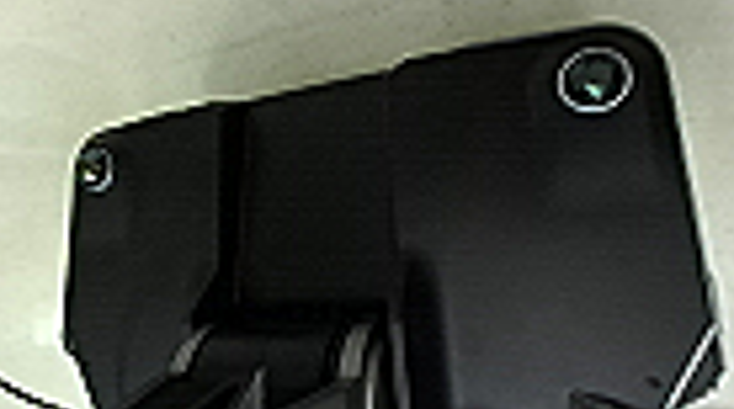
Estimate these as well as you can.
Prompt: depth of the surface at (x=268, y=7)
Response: 81.4 centimetres

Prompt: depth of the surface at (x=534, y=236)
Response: 40.4 centimetres

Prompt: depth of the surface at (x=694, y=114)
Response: 61.8 centimetres

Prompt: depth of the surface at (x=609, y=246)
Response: 38.9 centimetres

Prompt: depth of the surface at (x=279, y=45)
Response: 80.3 centimetres

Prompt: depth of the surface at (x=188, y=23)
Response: 85.5 centimetres

